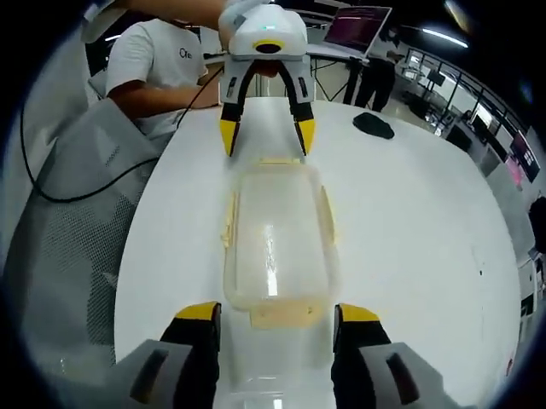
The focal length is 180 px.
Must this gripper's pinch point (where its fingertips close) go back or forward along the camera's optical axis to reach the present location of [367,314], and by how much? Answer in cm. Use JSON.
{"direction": "back", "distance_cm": 4.9}

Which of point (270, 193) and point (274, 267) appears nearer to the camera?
point (274, 267)

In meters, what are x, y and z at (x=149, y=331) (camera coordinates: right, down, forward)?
(-0.128, 0.119, 0.124)

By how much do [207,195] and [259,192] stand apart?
6.7 centimetres

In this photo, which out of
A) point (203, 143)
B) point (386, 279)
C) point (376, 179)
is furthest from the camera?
point (203, 143)

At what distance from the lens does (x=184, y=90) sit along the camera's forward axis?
12.76 inches

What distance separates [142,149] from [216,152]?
142 millimetres

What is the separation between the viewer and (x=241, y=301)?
15.2cm

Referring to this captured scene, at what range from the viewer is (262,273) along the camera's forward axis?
0.167 m

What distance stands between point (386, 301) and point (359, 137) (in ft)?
1.001

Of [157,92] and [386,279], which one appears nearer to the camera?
[386,279]

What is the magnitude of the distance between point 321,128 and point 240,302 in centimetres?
32.8

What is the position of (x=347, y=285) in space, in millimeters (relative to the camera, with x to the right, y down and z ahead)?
(75, 70, 163)

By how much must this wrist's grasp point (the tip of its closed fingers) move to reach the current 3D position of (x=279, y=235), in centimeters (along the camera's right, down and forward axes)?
(-0.5, -3.6, 6.2)

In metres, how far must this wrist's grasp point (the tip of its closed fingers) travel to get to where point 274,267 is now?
0.045

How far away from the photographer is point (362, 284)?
163 mm

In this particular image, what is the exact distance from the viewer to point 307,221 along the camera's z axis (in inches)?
7.86

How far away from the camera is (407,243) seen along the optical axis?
0.189 meters

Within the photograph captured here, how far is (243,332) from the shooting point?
0.137 meters

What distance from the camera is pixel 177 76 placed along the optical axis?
417mm

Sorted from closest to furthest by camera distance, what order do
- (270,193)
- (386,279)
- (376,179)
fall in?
(386,279) → (270,193) → (376,179)

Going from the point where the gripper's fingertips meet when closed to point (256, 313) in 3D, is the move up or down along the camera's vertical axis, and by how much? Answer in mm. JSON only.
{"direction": "down", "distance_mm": 31}

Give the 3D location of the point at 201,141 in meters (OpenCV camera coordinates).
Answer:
(-0.128, -0.136, 0.282)

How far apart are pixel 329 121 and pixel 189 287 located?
0.391 m

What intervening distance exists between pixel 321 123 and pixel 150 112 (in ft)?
1.360

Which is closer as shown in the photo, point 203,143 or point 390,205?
point 390,205

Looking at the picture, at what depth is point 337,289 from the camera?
0.161m
